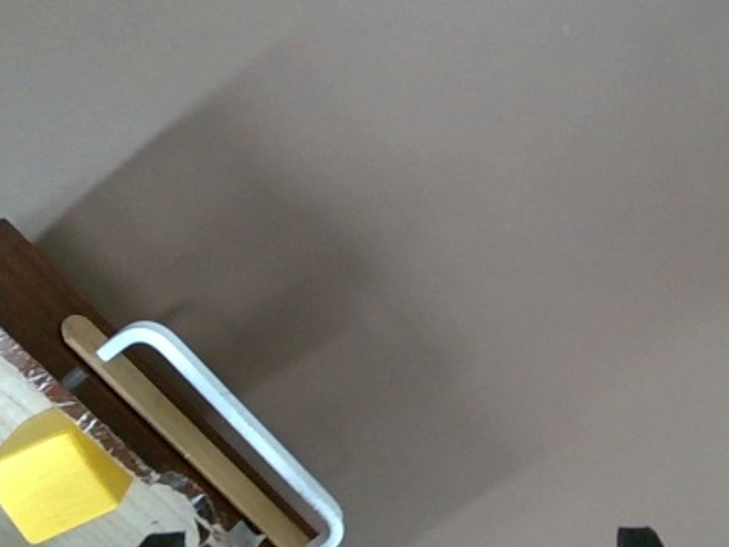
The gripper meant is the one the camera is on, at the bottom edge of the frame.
<question>How far does the hand need to go straight ahead to be even with the white handle?
(A) 788 millimeters
(B) 396 millimeters
(C) 1567 millimeters
(D) 199 millimeters</question>
<answer>(D) 199 millimeters</answer>
<question>What distance is the yellow block from the camera at?
(A) 977 millimeters
(B) 354 millimeters
(C) 497 millimeters
(D) 697 millimeters</question>
<answer>(B) 354 millimeters</answer>
<question>What is the lateral distance, with direction, from the gripper tips to the yellow block?
(A) right by 183 millimeters
(B) left by 183 millimeters</question>
<answer>(B) left by 183 millimeters</answer>
<question>I need to center on the white handle. Shift left or right?
(A) left
(B) right</question>
<answer>(A) left</answer>
